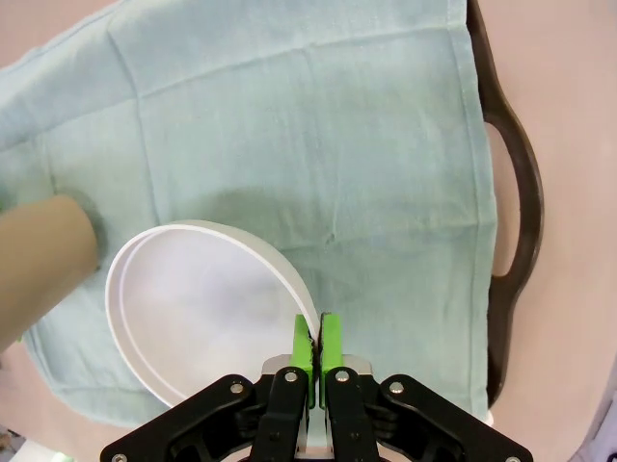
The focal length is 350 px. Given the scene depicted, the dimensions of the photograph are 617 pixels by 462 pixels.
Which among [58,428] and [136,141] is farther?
[58,428]

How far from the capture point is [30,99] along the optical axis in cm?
23.3

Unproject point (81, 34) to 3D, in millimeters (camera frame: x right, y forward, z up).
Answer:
(-171, 203, 163)

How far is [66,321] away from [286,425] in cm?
30.9

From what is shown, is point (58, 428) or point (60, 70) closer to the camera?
point (60, 70)

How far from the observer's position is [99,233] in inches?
9.49

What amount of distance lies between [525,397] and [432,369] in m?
0.084

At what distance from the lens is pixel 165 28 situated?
0.182 m

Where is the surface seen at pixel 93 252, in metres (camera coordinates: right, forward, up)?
(-0.155, 0.235, -0.008)

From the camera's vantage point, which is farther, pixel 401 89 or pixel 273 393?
pixel 401 89

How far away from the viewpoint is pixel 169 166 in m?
0.206

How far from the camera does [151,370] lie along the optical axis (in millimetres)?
191

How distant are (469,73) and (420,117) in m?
0.037

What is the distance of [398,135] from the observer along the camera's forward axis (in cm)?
16.7

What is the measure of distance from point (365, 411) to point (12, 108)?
38.0 cm

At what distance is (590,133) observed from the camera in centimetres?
14.2

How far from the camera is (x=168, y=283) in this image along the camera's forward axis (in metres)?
0.185
